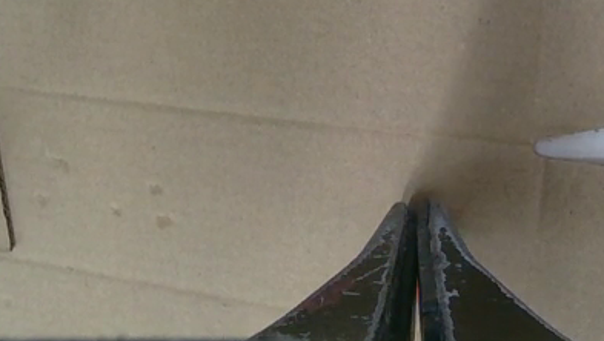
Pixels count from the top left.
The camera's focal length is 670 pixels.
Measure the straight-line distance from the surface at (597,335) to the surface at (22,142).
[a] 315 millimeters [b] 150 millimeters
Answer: b
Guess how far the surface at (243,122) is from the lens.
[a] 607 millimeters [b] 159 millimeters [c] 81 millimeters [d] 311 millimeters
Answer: b
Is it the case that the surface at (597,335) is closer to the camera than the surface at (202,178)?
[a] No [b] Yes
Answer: b
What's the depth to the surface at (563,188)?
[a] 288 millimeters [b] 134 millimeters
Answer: b
